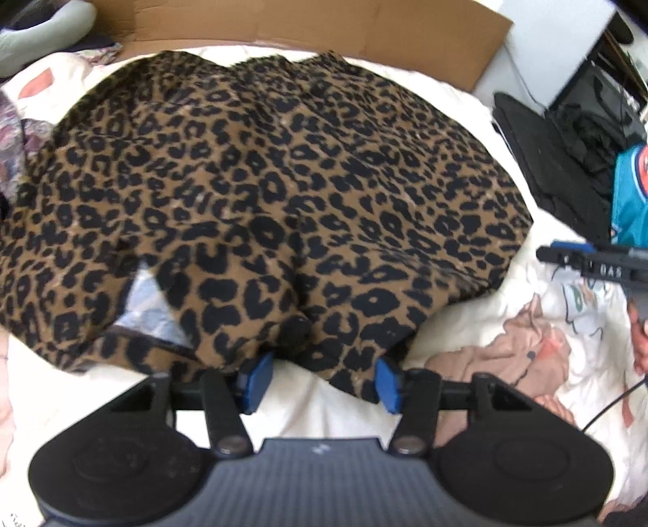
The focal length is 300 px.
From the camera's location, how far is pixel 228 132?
0.774 ft

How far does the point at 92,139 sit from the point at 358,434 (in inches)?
13.86

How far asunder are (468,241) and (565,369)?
179 mm

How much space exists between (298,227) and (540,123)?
56.7 cm

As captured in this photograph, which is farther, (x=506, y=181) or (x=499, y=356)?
(x=506, y=181)

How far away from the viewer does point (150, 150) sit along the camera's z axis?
0.238 meters

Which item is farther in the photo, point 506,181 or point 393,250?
point 506,181

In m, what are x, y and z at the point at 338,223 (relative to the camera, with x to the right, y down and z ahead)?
(0.014, -0.051, 0.234)

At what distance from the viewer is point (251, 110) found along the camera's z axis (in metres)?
0.258

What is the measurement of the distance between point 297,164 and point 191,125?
113 mm

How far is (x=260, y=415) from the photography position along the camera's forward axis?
0.551ft

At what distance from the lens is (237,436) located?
6.2 centimetres

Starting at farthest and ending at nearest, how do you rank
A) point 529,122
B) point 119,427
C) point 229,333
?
point 529,122
point 229,333
point 119,427

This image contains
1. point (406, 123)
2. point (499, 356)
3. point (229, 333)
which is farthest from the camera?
point (406, 123)

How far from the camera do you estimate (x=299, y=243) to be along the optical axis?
0.215m

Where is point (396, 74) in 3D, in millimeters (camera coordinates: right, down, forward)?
(128, -361, 402)

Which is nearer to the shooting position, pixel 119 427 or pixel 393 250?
pixel 119 427

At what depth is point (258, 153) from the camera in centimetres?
24.6

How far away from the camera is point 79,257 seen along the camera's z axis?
0.607 ft

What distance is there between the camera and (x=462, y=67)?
397 mm

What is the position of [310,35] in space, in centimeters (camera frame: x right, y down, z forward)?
(-1.8, -46.5, 40.6)

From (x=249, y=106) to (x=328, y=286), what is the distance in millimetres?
210

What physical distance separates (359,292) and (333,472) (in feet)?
0.470
